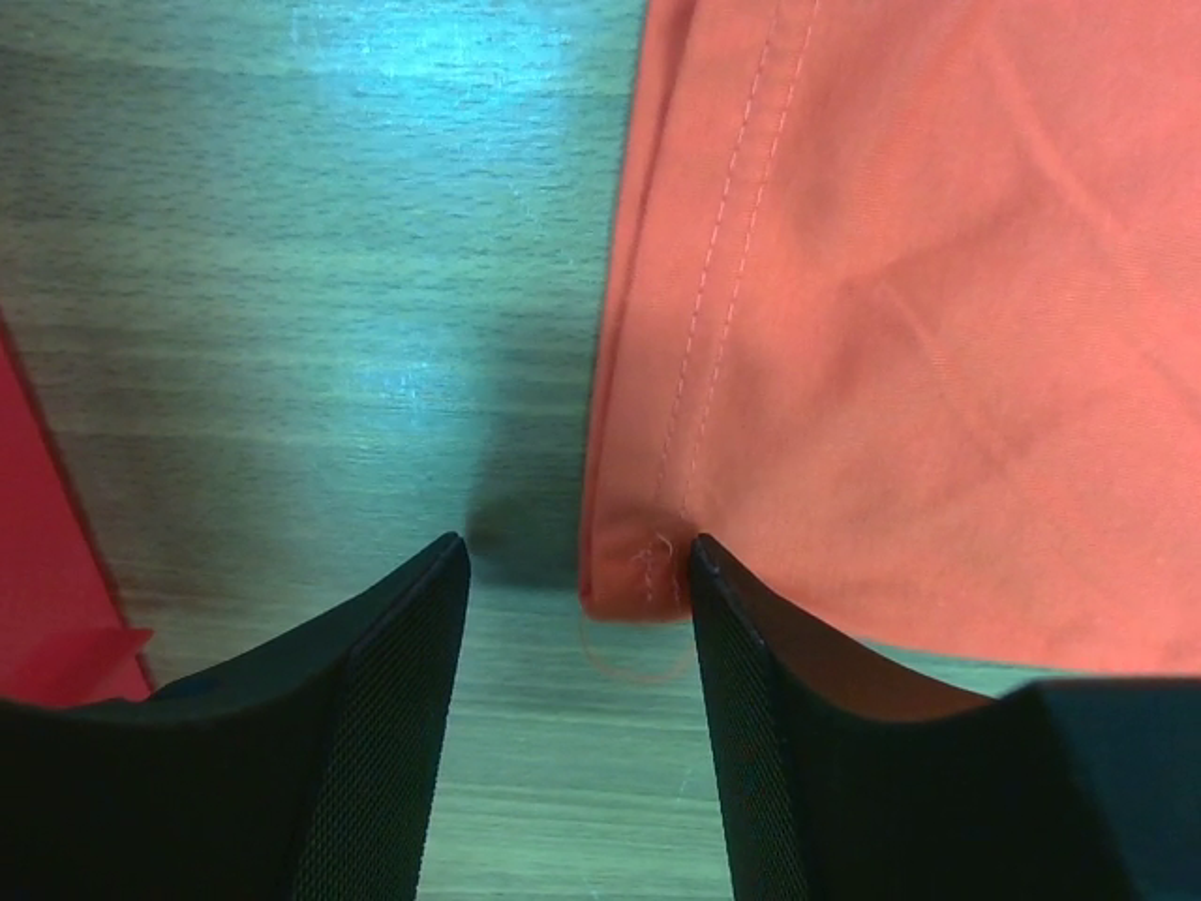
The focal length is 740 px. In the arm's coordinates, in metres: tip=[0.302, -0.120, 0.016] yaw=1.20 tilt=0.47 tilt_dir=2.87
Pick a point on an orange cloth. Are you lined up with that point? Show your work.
Orange cloth: pixel (897, 365)
Spot straight below the gripper: (575, 542)
Error right in the picture ≈ 0.059 m
Error up in the picture ≈ 0.039 m
Picture right, in the arm's axes = (cos(yaw), sin(yaw)) = (cos(1.20), sin(1.20)) = (0.362, 0.932)
Picture up, in the arm's axes = (-sin(yaw), cos(yaw)) = (-0.932, 0.362)
Move = error right × picture right + error up × picture up = 0.059 × (0.362, 0.932) + 0.039 × (-0.932, 0.362) = (-0.015, 0.069) m
Goal = tip + move = (0.302, -0.120) + (-0.015, 0.069) = (0.287, -0.051) m
Length of the move = √((-0.015)² + 0.069²) = 0.071 m
Lined up (within 0.02 m)? 0.071 ≥ 0.02, so no
